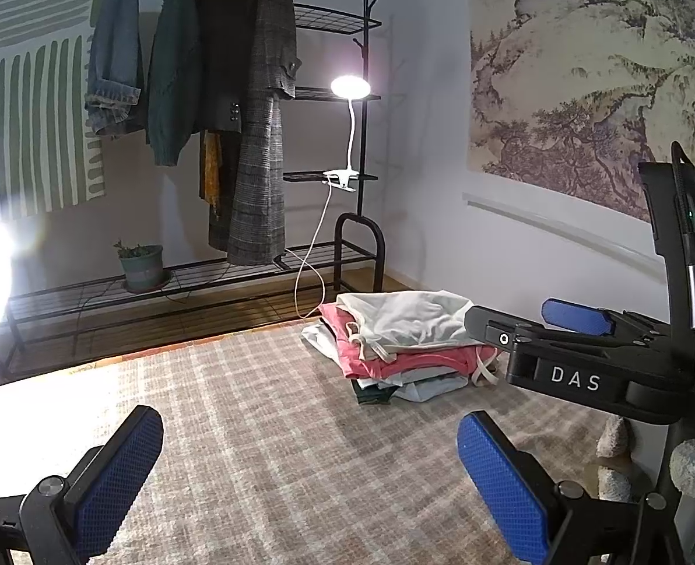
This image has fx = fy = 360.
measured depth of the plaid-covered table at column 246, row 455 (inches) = 14.3
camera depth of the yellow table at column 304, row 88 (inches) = no yellow table visible
